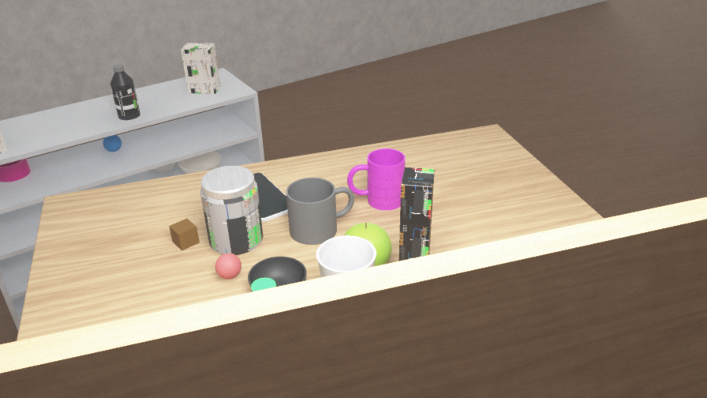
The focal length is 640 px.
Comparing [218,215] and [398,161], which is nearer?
[218,215]

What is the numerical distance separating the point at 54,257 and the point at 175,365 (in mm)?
809

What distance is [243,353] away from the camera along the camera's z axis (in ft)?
1.115

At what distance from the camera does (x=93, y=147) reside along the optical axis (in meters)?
2.086

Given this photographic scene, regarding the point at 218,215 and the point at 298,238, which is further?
the point at 298,238

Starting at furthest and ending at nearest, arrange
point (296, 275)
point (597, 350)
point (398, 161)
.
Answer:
point (398, 161)
point (296, 275)
point (597, 350)

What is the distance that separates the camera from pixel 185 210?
3.753ft

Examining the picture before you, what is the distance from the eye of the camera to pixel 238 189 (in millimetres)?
969

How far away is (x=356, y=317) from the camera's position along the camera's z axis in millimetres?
351

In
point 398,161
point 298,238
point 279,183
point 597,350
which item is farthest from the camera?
point 279,183

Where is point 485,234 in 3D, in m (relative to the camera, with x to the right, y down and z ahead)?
(0.221, 0.060, 1.066)

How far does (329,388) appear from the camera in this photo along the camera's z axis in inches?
14.73

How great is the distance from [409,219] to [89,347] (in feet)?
1.923

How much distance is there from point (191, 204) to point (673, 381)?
34.34 inches

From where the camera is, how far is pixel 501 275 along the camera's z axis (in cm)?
36.8

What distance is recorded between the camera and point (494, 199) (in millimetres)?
1157

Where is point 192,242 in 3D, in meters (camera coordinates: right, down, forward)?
(-0.265, 0.072, 1.052)

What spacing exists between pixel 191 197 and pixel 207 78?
3.155 ft

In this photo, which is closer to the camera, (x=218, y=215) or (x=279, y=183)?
(x=218, y=215)

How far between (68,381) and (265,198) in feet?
2.780

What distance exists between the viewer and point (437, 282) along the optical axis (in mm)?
355

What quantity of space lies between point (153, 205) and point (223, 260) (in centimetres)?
27.4

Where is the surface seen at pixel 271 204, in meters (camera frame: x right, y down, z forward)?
(-0.148, 0.011, 1.139)
